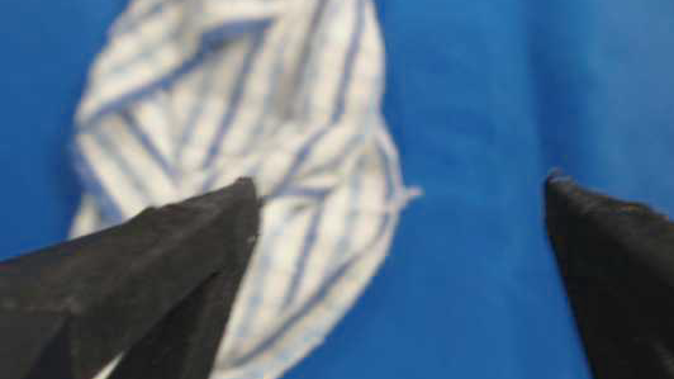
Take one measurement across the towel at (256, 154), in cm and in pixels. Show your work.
True size ≈ 13.0 cm
Endpoints: (74, 154), (398, 154)
Size in the image = 398 - 74 = 324 px
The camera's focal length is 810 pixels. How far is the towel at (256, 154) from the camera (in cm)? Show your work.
Depth = focal length * true size / size in the image = 810 * 13.0 / 324 = 32.5 cm
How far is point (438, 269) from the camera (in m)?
0.339
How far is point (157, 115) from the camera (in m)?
0.330
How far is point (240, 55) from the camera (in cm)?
33.3
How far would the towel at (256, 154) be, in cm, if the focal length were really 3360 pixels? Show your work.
Depth = focal length * true size / size in the image = 3360 * 13.0 / 324 = 134.8 cm
